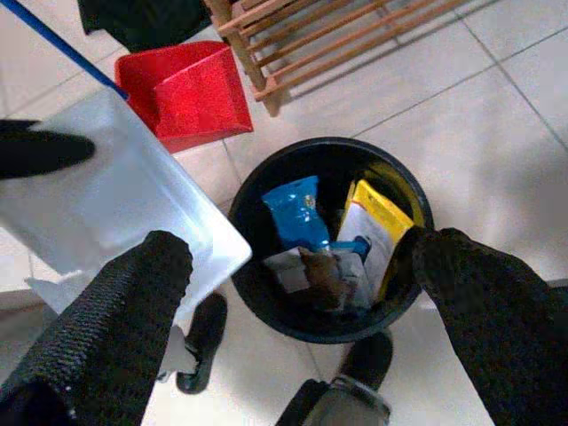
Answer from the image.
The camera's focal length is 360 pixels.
the blue packet @ [297, 213] distance to camera:
52.5cm
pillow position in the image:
pillow not found
yellow-and-white packet in view:
yep
